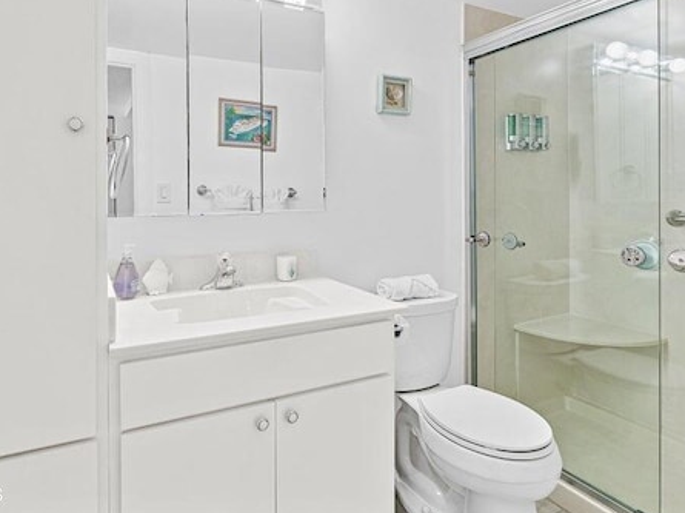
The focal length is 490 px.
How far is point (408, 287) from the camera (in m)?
1.89
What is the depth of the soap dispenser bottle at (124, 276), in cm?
149.7
